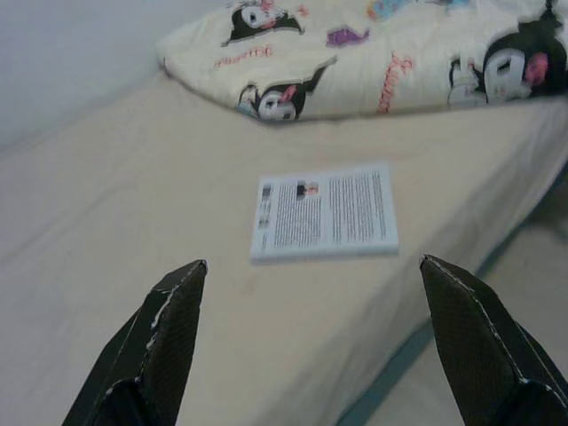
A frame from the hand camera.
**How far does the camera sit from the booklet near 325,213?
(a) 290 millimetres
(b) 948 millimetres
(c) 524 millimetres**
c

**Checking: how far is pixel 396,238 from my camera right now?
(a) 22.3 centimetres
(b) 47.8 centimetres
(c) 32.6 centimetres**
b

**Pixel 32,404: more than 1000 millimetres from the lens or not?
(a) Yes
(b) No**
b

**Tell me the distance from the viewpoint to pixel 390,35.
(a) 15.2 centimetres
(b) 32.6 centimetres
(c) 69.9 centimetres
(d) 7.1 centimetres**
c

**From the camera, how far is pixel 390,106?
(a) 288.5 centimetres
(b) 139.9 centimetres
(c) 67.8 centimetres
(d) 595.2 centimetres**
c

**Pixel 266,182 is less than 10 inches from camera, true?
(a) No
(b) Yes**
a

